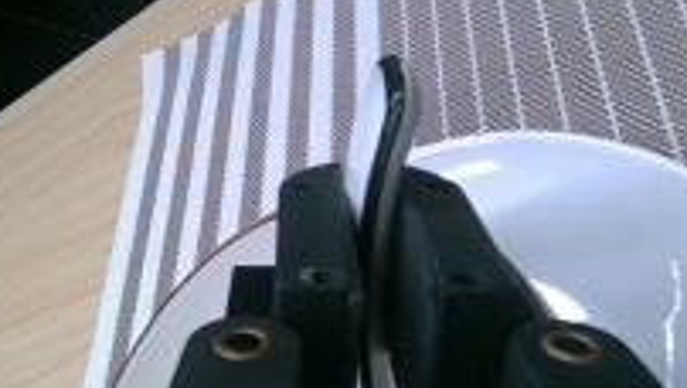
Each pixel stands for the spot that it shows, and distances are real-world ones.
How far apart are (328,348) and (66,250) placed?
12.64 inches

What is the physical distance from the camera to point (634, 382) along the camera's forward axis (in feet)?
0.21

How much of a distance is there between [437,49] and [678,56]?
0.281ft

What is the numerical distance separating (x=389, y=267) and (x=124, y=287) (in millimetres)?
248

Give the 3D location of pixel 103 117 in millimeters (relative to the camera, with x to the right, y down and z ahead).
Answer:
(-138, -44, 414)

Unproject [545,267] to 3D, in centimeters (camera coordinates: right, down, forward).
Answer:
(5.1, 1.9, 19.5)

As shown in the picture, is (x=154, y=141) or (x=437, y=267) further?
(x=154, y=141)

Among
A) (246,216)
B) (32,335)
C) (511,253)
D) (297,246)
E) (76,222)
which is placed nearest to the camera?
(297,246)

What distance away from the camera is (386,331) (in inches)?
3.71

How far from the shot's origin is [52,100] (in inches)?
18.61

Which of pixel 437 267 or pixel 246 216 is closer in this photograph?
pixel 437 267

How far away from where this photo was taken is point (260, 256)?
6.70 inches

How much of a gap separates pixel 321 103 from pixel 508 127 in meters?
0.09

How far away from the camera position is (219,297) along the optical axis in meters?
0.18

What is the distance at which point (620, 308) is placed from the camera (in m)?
0.18

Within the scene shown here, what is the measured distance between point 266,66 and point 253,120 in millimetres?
30

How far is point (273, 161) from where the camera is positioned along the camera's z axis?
0.30 m

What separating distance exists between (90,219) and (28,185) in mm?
93

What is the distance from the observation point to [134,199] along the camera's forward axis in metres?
0.35

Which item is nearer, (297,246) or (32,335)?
(297,246)

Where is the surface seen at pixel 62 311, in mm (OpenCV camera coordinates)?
(-133, 56, 342)

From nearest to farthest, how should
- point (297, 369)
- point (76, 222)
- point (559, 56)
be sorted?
point (297, 369) → point (559, 56) → point (76, 222)

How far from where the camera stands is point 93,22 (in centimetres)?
155.6
